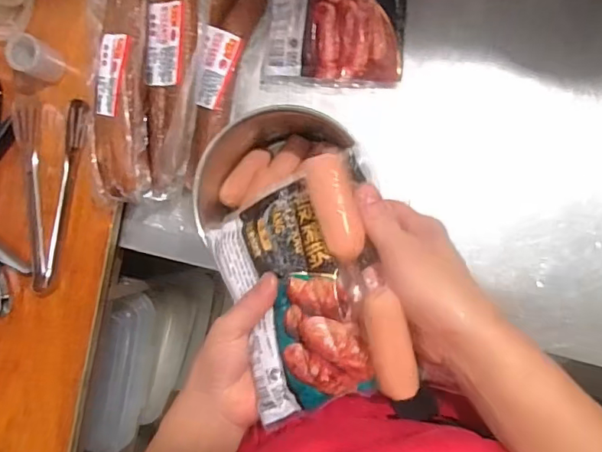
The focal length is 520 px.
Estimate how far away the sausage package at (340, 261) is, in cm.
40.0
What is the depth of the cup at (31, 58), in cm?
57.2
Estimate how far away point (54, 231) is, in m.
0.590
